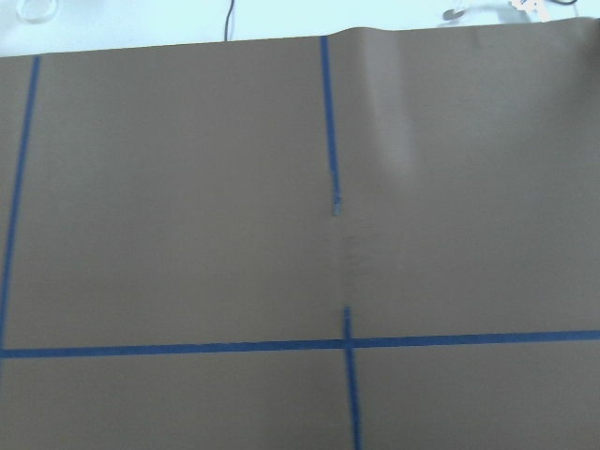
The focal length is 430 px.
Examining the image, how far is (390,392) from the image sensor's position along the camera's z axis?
448 millimetres

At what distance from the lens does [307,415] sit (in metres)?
0.445

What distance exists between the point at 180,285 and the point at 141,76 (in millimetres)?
282

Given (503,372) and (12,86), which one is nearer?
(503,372)

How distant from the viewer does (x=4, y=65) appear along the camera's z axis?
0.581m

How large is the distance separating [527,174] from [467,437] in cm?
29.6

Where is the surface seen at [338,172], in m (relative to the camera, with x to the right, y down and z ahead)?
(0.046, -0.065, 0.517)

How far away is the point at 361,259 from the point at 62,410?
1.172 ft

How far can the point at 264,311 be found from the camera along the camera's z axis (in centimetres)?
47.6

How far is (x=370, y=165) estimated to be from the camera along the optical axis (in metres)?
0.517

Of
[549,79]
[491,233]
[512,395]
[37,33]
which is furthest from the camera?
[37,33]

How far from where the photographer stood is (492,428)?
434mm

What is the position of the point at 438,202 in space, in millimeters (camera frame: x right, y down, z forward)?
(159, -29, 501)

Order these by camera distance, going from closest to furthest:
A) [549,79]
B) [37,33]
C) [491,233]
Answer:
[491,233], [549,79], [37,33]

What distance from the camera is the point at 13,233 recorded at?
514mm

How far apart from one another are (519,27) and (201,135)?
432 millimetres

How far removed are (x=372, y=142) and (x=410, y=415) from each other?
307 mm

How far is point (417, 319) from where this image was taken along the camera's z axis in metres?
0.466

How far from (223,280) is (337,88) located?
0.276 metres

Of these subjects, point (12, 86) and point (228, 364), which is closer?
point (228, 364)

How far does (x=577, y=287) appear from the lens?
1.534 feet

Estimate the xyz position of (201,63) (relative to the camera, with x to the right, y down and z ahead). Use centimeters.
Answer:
(-12.9, -21.3, 56.7)
